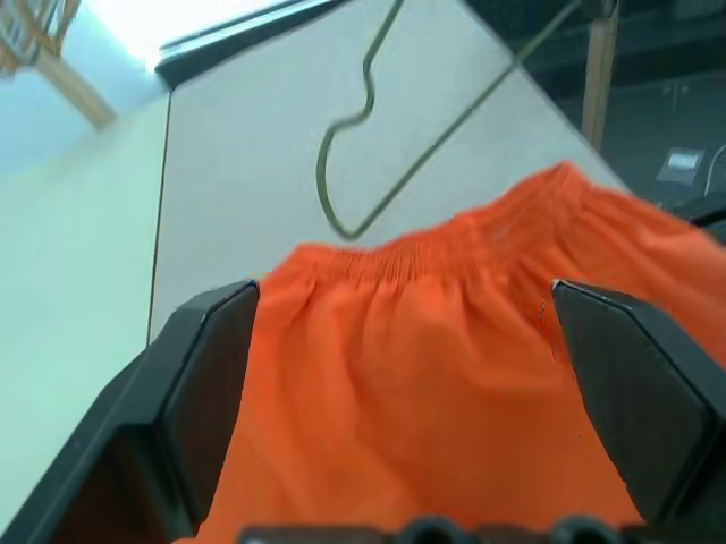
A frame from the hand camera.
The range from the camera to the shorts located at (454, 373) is 247 millimetres.
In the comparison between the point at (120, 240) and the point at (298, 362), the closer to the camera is the point at (298, 362).
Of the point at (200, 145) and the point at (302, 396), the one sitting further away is the point at (200, 145).
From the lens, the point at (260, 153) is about 474 millimetres away.
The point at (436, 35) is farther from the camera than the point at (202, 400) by 404 millimetres.
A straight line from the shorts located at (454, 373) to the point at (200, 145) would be 422 millimetres long.
